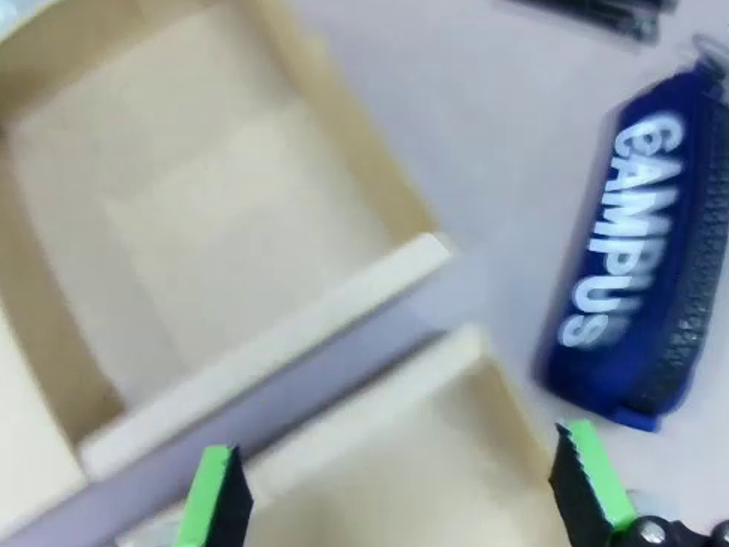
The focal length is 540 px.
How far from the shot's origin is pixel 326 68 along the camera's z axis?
250mm

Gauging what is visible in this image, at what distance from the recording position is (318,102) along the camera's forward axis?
29.5cm

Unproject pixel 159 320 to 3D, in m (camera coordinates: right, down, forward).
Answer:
(-0.118, 0.026, 0.296)

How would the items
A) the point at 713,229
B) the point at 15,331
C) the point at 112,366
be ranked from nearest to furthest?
the point at 15,331, the point at 713,229, the point at 112,366

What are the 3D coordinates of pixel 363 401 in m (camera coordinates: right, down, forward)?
(0.000, 0.052, 0.217)

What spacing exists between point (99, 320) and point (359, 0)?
0.267m

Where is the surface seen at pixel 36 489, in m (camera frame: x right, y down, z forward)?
(-0.144, 0.092, 0.193)

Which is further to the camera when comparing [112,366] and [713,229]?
[112,366]

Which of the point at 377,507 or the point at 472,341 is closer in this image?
the point at 472,341

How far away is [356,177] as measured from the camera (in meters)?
0.313

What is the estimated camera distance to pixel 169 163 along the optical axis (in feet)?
1.021

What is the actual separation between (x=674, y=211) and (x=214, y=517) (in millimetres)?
273

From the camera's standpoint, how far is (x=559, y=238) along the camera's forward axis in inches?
12.79

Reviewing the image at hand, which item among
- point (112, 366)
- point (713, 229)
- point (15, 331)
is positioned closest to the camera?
point (15, 331)

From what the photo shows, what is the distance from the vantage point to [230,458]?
0.414 ft

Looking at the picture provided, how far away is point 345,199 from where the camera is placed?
31.6 centimetres

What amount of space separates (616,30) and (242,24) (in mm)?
270

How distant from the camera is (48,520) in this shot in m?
0.271

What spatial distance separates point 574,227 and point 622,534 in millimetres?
264

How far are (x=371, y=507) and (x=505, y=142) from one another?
9.34 inches

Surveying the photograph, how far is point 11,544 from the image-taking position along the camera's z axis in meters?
0.265

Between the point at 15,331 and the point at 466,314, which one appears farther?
the point at 466,314

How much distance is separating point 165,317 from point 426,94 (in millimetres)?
210
